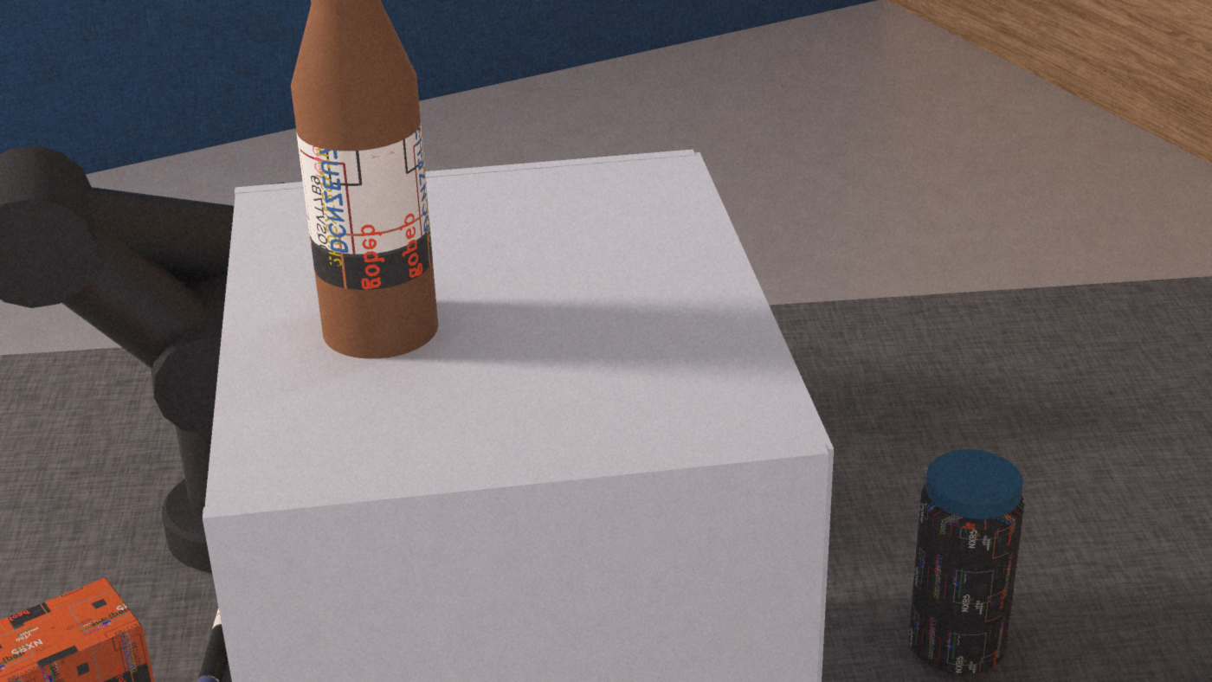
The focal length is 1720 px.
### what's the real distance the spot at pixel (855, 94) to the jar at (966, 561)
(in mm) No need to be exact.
About 3281 mm

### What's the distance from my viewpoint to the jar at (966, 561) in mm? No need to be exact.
About 1133 mm

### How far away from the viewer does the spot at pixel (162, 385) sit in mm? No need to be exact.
About 1218 mm

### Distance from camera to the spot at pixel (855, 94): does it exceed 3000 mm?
Yep

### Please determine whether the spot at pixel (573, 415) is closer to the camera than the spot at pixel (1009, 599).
Yep

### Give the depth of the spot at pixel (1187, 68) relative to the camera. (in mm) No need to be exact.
About 3901 mm

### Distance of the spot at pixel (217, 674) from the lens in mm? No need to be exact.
About 1189 mm

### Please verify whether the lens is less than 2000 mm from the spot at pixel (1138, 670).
Yep

